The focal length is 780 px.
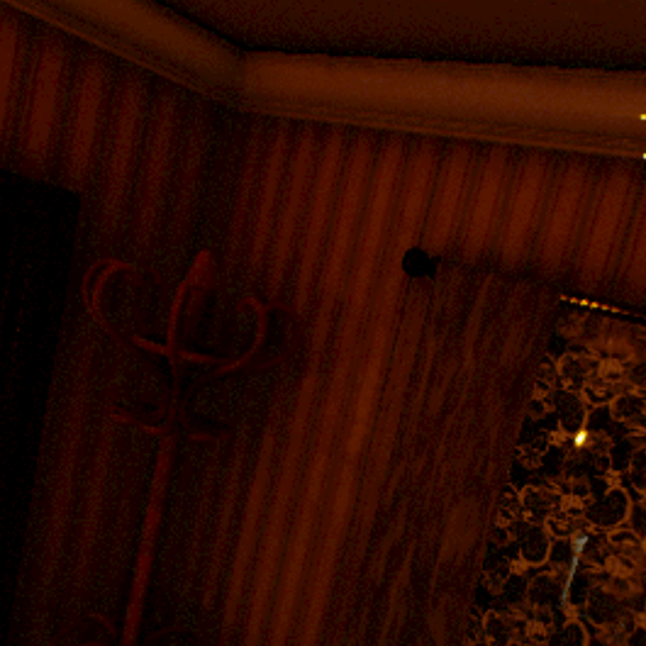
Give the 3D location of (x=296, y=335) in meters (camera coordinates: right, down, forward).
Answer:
(-0.08, 0.07, 3.14)

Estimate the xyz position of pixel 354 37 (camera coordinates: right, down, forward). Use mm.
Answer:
(147, -967, 3012)

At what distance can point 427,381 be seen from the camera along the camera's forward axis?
2745 mm

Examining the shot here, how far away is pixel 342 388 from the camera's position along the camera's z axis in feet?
10.4

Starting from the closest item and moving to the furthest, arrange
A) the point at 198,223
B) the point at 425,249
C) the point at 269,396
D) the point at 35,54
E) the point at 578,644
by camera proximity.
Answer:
the point at 425,249
the point at 35,54
the point at 269,396
the point at 198,223
the point at 578,644

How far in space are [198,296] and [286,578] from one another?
1.20 m

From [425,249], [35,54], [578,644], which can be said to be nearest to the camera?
[425,249]

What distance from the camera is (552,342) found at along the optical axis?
2.62 metres

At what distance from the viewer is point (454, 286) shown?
2716 millimetres

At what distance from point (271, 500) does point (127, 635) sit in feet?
2.56

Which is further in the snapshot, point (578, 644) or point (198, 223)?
point (578, 644)

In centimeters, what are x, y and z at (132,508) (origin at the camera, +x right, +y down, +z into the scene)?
(-87, 90, 380)

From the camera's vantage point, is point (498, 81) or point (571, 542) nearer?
point (498, 81)

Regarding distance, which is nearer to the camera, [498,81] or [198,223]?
[498,81]

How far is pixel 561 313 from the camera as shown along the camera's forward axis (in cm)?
254

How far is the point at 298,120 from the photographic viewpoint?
11.6 feet

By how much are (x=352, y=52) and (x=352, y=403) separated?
131 centimetres

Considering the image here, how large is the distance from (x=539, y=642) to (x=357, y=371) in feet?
48.9

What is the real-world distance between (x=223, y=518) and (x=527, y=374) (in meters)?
1.73

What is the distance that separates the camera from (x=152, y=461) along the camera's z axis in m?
3.82

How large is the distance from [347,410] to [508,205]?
101cm

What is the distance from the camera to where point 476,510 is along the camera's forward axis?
8.22ft

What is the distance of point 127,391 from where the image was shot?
3.68 m
